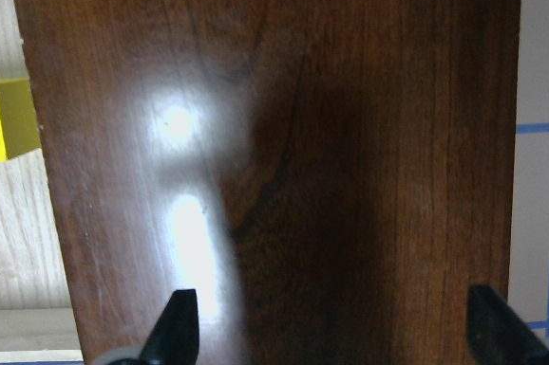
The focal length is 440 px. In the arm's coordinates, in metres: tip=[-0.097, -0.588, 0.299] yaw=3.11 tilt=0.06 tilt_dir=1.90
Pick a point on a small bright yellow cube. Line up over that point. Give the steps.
Small bright yellow cube: at (12, 122)
Where the gripper would land: (314, 214)
Gap right in the image ≈ -0.192 m
Gap up in the image ≈ 0.052 m
Image right, in the arm's axes = (cos(yaw), sin(yaw)) = (cos(3.11), sin(3.11)) = (-1.000, 0.032)
Image up, in the arm's axes = (-sin(yaw), cos(yaw)) = (-0.032, -1.000)
Move = gap right · image right + gap up · image up = -0.192 · (-1.000, 0.032) + 0.052 · (-0.032, -1.000) = (0.190, -0.058) m
Target = tip + move = (-0.097, -0.588) + (0.190, -0.058) = (0.093, -0.646) m
Distance to move = √(0.190² + (-0.058)²) = 0.199 m
Lined up already (within 0.02 m)? 0.199 ≥ 0.02, so no
